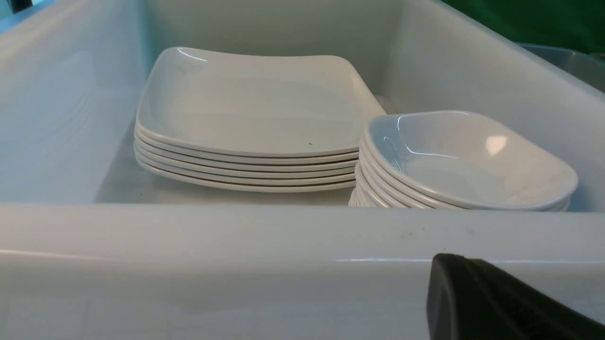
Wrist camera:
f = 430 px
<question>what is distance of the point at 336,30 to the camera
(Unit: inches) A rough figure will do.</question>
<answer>roughly 22 in</answer>
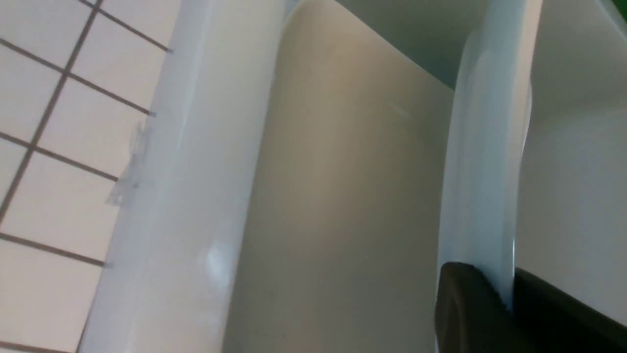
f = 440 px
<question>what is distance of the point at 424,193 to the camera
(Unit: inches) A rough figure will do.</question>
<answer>roughly 12 in</answer>
